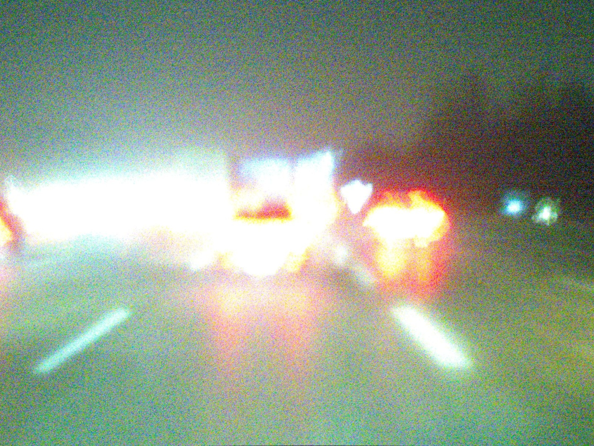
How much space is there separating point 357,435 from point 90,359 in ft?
14.0

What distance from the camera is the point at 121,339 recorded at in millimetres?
14090

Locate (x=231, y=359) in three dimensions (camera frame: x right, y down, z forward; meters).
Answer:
(-0.61, 1.28, 12.03)

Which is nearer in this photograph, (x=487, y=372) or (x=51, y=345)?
(x=487, y=372)

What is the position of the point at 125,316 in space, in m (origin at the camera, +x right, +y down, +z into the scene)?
(-2.27, 1.23, 16.86)

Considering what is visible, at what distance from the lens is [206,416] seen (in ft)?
29.4

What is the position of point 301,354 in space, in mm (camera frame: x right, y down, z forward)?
(45, 1304, 12674)

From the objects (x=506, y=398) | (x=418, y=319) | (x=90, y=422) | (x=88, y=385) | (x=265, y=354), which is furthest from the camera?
(x=418, y=319)

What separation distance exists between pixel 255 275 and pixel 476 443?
13.5 m

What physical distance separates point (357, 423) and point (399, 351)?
3.74 meters

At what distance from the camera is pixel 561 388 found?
10.3 meters

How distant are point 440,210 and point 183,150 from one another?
21009 millimetres

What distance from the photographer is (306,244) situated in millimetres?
21496

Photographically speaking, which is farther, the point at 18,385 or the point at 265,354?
the point at 265,354

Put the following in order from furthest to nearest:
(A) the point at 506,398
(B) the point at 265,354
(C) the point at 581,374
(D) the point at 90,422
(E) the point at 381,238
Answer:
(E) the point at 381,238 → (B) the point at 265,354 → (C) the point at 581,374 → (A) the point at 506,398 → (D) the point at 90,422

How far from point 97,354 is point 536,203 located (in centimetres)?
6208

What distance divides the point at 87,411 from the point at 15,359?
3104mm

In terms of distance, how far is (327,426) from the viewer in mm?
8511

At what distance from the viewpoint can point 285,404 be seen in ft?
30.9

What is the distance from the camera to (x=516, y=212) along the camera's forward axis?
72993 mm

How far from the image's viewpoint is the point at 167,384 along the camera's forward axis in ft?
34.3

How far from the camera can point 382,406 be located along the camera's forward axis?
31.8 feet

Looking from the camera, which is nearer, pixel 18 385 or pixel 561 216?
pixel 18 385
